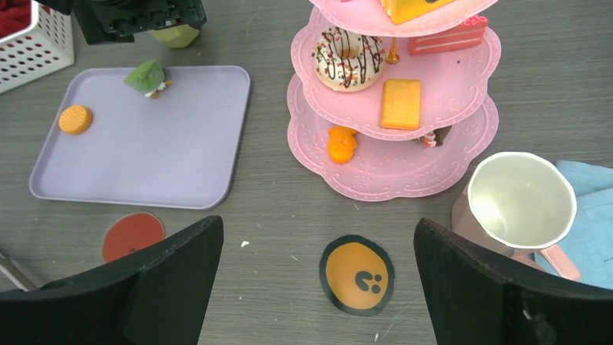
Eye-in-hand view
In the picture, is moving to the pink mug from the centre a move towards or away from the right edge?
towards

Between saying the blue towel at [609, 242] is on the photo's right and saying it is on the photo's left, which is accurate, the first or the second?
the first

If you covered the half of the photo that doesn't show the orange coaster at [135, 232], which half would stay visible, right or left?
left

